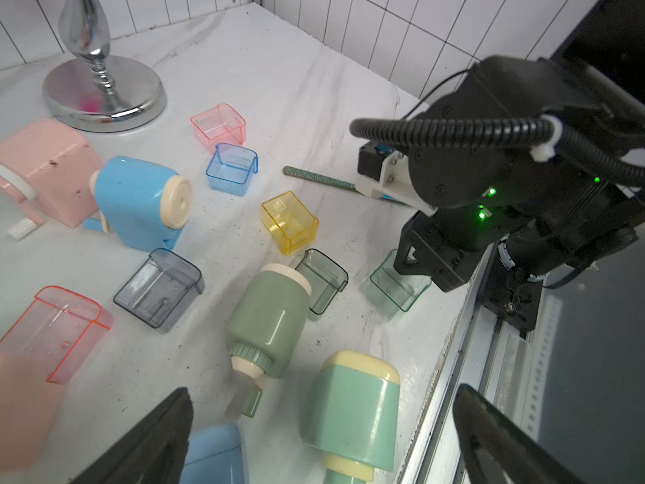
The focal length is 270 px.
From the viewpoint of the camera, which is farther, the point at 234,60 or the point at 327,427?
the point at 234,60

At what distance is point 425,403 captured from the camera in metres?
0.272

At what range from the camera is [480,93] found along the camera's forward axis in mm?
136

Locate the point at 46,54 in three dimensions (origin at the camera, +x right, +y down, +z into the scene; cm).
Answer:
(-44.9, -28.6, 42.7)

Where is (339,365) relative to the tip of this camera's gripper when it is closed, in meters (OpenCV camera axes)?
(0.016, 0.032, 0.101)

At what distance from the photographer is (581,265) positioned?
32.3 centimetres

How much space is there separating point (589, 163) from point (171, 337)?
1.023 feet

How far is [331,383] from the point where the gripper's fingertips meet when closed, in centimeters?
10.4

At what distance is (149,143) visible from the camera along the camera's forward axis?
36.1cm

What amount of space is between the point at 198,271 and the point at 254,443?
5.82 inches

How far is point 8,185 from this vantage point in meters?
0.223

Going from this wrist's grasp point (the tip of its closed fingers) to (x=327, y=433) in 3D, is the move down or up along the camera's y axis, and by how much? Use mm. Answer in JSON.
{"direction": "down", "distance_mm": 64}

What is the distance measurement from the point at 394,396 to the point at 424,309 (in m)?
0.152

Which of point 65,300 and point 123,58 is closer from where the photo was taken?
point 65,300

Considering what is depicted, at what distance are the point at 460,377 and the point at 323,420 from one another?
0.187 metres

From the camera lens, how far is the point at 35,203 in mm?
259

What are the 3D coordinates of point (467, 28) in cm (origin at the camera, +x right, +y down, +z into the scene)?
(26.9, -37.2, 51.7)

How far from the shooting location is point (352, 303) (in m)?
0.309

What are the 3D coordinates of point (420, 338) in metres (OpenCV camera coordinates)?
(0.109, 0.100, 0.306)

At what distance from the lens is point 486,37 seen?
510 millimetres

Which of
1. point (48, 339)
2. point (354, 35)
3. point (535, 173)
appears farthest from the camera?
point (354, 35)

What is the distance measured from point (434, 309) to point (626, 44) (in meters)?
0.252

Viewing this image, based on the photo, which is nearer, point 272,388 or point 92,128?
point 272,388

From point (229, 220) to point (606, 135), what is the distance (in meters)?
0.315

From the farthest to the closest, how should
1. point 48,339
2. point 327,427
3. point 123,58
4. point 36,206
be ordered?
point 123,58
point 36,206
point 48,339
point 327,427

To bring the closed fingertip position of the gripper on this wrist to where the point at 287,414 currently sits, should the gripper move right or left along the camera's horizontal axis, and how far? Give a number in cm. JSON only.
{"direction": "left", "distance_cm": 2.7}

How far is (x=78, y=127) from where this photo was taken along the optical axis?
1.131 ft
